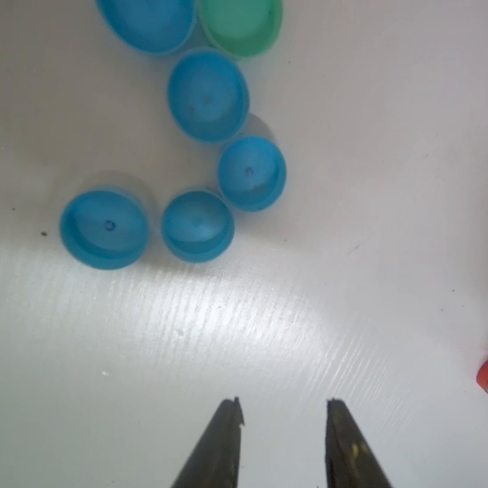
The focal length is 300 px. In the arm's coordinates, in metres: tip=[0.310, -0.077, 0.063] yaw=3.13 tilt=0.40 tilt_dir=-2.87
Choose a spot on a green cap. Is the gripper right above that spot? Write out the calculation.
Green cap: at (238, 4)
Going straight down, the gripper lands at: (242, 323)
Offset right in the image ~ 0.003 m
Offset up in the image ~ 0.114 m
Image right, in the arm's axes = (cos(yaw), sin(yaw)) = (cos(3.13), sin(3.13)) = (-1.000, 0.012)
Image up, in the arm's axes = (-sin(yaw), cos(yaw)) = (-0.012, -1.000)
Move = offset right * image right + offset up * image up = 0.003 * (-1.000, 0.012) + 0.114 * (-0.012, -1.000) = (-0.004, -0.114) m
New position = tip + move = (0.310, -0.077) + (-0.004, -0.114) = (0.306, -0.191) m
Distance to move = sqrt((-0.004)**2 + (-0.114)**2) = 0.114 m
Lined up (within 0.02 m)? 0.114 >= 0.02, so no
